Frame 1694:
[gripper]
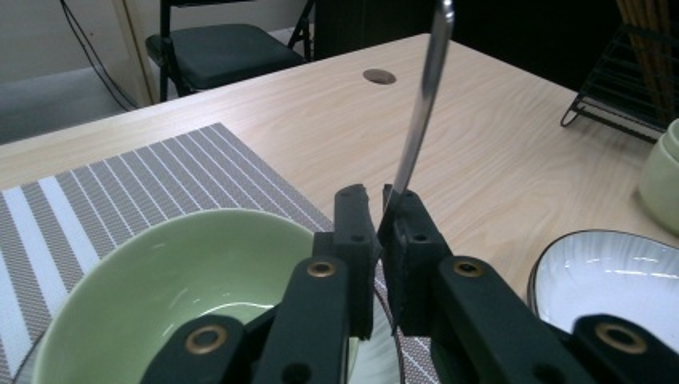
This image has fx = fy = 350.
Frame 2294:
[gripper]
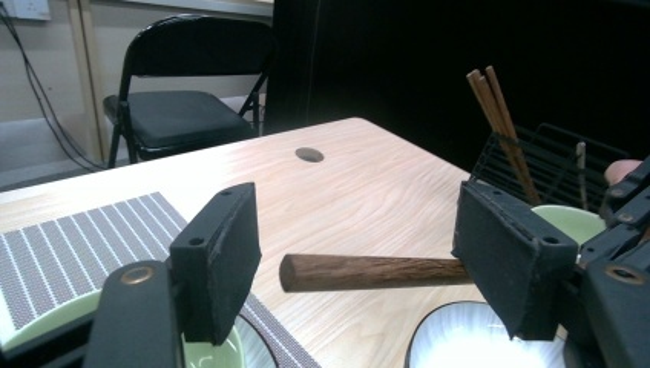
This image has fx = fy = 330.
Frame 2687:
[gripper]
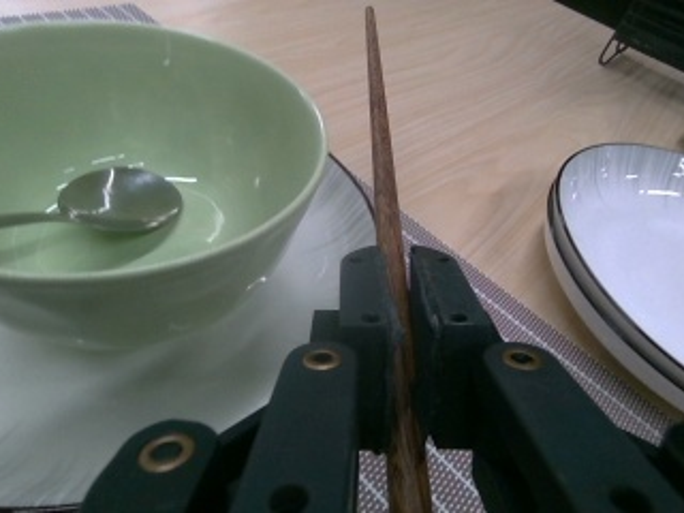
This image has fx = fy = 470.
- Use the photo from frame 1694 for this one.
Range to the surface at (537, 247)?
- about 29.5 centimetres
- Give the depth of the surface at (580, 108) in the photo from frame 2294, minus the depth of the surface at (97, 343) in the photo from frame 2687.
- 78.1 centimetres
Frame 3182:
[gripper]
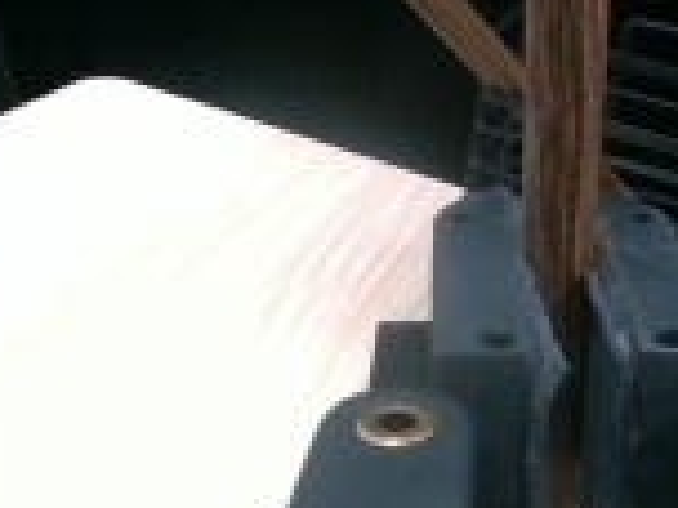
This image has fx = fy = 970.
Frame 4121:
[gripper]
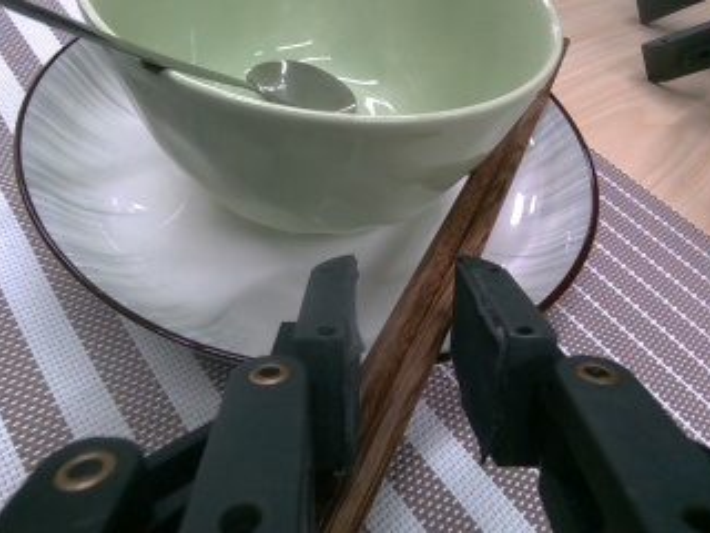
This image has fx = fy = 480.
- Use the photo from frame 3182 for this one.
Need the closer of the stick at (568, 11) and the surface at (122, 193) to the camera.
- the stick at (568, 11)
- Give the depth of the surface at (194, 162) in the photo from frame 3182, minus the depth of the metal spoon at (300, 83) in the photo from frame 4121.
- 40.6 centimetres
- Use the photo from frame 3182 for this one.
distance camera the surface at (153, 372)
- about 42.4 centimetres
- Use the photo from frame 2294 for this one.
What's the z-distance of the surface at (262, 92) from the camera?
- about 194.8 centimetres
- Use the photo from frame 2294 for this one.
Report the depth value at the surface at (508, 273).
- about 7.5 centimetres
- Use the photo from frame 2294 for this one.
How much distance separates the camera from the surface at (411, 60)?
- about 124.7 centimetres
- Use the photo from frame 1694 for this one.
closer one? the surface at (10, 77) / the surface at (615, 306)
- the surface at (615, 306)
